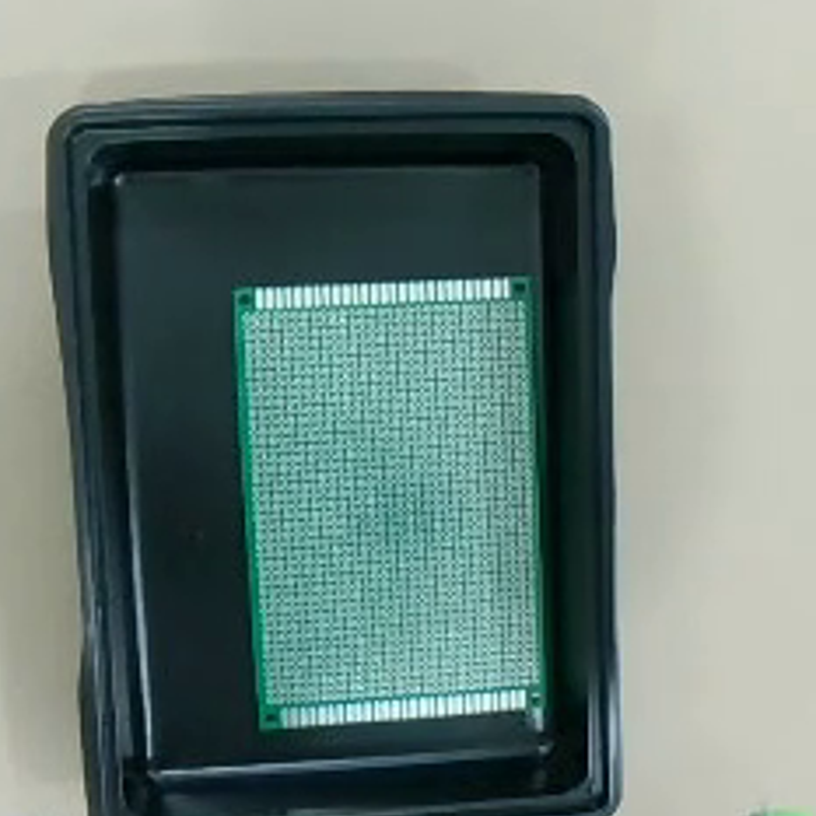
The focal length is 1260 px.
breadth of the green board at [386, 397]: 7.9cm
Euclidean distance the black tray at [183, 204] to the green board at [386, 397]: 7.4cm
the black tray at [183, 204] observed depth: 32.4cm
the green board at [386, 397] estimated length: 11.8cm
